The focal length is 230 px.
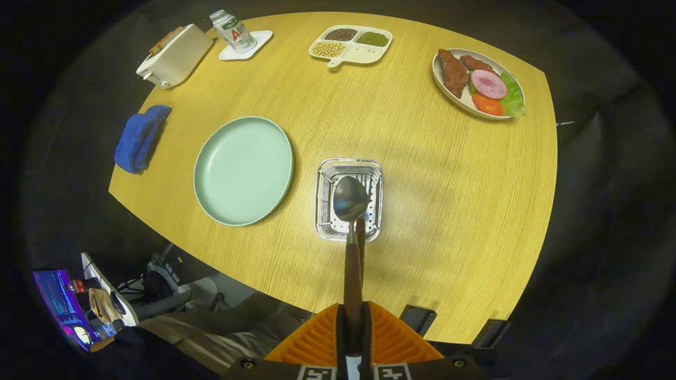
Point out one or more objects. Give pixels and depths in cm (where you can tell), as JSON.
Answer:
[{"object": "blue cloth", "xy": [140, 137]}, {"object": "round wooden table", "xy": [440, 188], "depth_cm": 33.5}, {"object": "pale green plate", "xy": [243, 169], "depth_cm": 38.3}, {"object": "white toaster", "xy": [175, 55]}, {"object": "white coaster", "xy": [262, 39]}, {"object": "wire cutlery holder", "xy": [325, 198]}]

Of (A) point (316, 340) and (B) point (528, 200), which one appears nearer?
(A) point (316, 340)

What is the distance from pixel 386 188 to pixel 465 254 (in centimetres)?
18.1

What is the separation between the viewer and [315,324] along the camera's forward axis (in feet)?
0.331

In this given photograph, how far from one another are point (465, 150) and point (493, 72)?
0.239 meters

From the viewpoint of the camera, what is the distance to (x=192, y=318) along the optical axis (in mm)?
369

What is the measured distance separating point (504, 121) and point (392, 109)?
230 mm

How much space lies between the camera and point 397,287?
1.050ft

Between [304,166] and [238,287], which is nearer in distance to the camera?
[304,166]

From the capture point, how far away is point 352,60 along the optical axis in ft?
1.254

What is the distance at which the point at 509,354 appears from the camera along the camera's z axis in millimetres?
239

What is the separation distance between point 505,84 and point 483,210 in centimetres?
31.1

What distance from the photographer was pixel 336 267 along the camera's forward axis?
1.115 ft

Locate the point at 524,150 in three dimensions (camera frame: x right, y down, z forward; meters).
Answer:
(0.354, -0.104, 0.322)

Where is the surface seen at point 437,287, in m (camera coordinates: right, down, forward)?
(0.163, 0.178, 0.310)

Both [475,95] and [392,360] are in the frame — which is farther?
[475,95]

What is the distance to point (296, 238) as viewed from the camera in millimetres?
356

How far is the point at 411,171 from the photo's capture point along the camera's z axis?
0.346m
